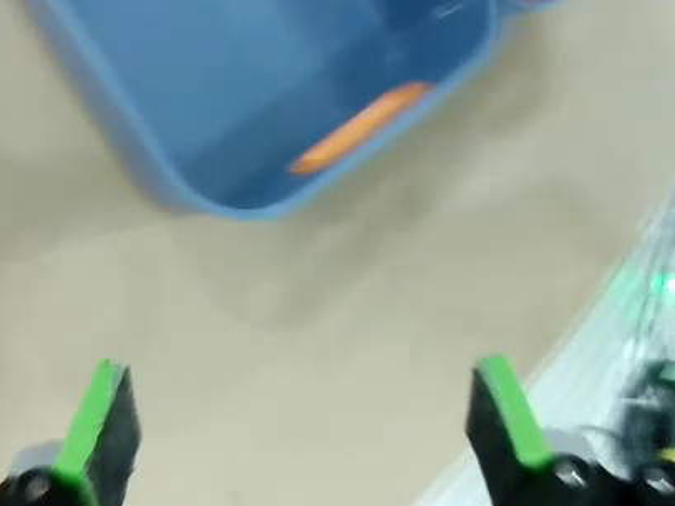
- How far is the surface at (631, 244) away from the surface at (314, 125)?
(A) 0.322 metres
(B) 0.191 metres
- (A)
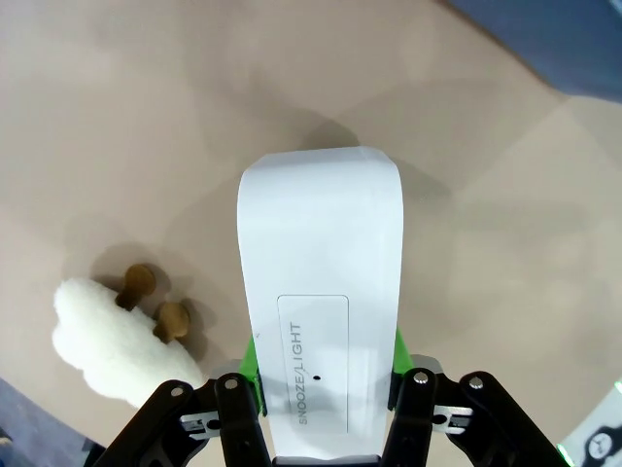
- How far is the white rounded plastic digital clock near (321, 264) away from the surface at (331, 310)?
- 0.015 metres
